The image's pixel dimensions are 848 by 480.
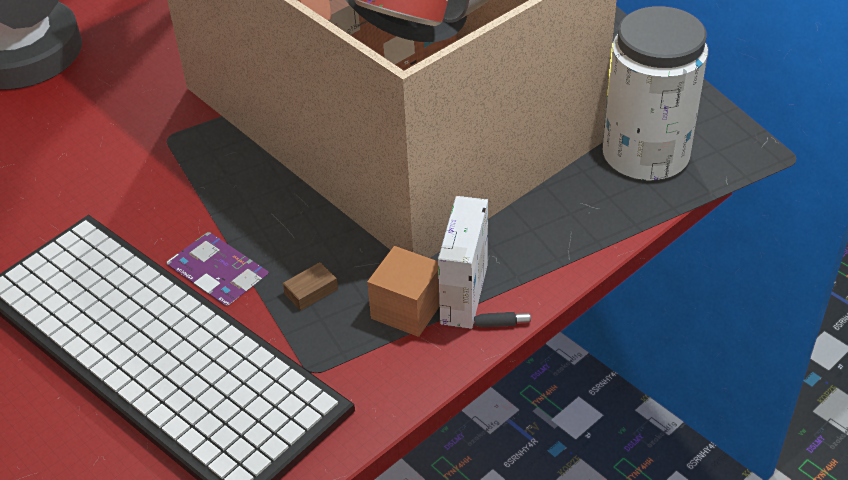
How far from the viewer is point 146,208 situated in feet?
3.812

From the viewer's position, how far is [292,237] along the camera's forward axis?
112.4 cm

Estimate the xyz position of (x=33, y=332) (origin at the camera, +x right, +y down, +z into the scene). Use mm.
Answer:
(-345, 82, 1033)

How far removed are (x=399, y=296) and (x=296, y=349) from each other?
0.343ft

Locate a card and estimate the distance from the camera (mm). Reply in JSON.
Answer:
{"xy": [217, 268], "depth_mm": 1097}

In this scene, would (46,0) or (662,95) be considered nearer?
(662,95)

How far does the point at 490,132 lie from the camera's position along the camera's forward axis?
1.058 metres

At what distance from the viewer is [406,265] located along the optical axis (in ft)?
3.366

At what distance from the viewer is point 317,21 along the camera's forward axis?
99.5 cm

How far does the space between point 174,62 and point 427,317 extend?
1.618 feet

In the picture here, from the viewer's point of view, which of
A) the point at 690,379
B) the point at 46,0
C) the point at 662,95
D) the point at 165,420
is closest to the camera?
the point at 165,420

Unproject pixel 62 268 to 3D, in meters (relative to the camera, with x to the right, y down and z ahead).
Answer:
(-0.335, 0.026, 1.084)

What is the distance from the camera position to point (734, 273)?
1687 mm

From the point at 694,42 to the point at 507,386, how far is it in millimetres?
1077

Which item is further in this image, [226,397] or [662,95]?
[662,95]

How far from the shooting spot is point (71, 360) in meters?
1.009

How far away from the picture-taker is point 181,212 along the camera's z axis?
1.156 metres

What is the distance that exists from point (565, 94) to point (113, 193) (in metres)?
0.462

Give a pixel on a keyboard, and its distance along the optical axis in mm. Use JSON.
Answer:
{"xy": [168, 357], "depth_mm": 1004}
